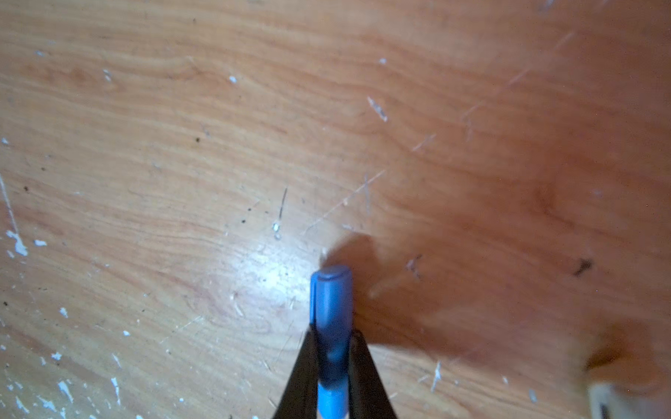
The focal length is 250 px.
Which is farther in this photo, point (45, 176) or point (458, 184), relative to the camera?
point (45, 176)

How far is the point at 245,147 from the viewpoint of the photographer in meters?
0.091

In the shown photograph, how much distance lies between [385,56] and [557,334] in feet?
0.316

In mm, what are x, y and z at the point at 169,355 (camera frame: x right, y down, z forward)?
(-91, 74, 138)

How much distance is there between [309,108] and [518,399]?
119 mm

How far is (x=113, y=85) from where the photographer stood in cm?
9.9

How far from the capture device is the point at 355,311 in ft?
0.319

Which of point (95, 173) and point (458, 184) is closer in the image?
point (458, 184)

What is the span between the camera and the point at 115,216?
4.70 inches

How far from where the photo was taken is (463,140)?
0.237 feet

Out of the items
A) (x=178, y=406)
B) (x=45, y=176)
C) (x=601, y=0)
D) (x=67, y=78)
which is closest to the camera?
(x=601, y=0)

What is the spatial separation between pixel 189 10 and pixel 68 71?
67 mm

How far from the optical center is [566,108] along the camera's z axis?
0.210 feet

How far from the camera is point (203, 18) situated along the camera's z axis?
0.082 m

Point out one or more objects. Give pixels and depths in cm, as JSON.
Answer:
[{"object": "blue cap", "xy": [332, 294], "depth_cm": 8.4}]

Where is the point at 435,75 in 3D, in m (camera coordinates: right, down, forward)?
(0.028, -0.036, 0.070)

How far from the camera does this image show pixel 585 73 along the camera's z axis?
6.1 centimetres

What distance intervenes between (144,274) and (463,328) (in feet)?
0.477
